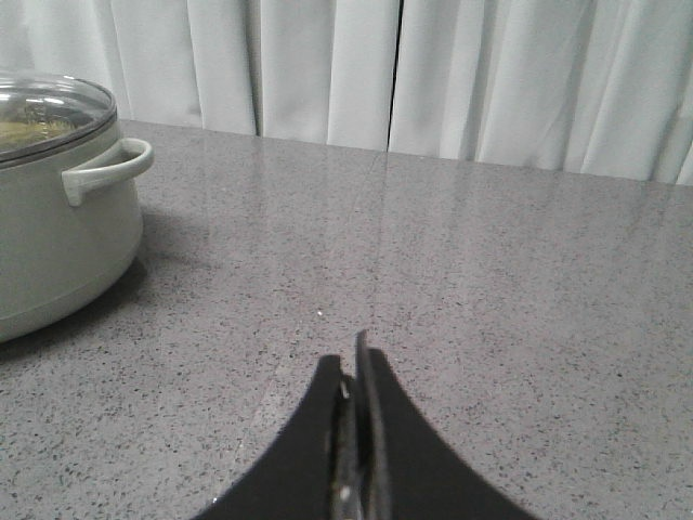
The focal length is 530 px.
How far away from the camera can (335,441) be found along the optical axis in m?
0.080

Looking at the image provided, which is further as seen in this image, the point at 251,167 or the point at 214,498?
the point at 251,167

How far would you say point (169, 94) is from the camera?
80.8 centimetres

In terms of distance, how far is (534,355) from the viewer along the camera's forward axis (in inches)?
15.52

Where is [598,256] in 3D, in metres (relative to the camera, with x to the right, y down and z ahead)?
(0.253, 0.009, 0.532)

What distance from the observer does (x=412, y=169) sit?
71.7cm

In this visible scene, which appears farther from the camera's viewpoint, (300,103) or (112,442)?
(300,103)

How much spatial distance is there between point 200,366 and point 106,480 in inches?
3.74

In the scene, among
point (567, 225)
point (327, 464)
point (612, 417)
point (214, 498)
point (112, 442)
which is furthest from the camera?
point (567, 225)

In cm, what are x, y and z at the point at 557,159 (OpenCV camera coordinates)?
(29.0, -11.9, 72.7)

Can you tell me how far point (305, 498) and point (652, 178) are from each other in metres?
0.784

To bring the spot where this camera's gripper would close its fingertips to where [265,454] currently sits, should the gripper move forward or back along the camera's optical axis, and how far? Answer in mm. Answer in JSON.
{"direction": "back", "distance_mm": 40}

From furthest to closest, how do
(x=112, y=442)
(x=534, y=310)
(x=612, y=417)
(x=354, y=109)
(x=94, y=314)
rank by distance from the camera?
(x=354, y=109)
(x=534, y=310)
(x=94, y=314)
(x=612, y=417)
(x=112, y=442)

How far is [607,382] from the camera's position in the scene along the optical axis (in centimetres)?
37.4

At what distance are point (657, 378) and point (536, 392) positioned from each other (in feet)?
0.309

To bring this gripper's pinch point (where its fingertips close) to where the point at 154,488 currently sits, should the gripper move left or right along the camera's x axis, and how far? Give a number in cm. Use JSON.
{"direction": "left", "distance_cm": 10.4}

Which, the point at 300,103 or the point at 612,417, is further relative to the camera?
the point at 300,103

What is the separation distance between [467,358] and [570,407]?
0.073 metres

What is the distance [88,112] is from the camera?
451mm

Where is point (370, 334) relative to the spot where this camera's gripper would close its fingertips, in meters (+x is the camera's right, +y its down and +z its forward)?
(0.018, 0.034, 0.290)

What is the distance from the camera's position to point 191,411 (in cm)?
33.4

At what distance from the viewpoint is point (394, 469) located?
0.071m

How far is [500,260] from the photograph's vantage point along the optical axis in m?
0.514

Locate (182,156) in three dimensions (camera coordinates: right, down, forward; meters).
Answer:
(-0.215, -0.122, 0.717)

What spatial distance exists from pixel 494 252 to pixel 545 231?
0.086 m

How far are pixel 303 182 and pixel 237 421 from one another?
1.251ft

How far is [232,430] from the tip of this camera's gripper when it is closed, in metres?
0.231
